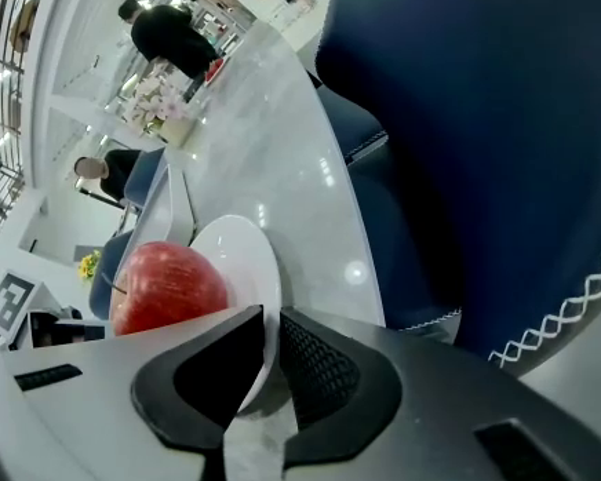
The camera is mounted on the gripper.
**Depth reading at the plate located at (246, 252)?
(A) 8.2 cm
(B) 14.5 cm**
B

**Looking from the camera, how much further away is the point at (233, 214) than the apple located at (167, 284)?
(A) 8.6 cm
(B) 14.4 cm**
A

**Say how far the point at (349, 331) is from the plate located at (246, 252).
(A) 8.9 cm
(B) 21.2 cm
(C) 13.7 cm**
A

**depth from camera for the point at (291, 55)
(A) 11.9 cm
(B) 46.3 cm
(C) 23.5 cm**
C

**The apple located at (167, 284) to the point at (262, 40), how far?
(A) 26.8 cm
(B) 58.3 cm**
B

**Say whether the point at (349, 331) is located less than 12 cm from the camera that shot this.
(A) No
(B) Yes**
B

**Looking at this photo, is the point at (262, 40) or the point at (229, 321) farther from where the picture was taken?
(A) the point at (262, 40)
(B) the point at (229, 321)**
A

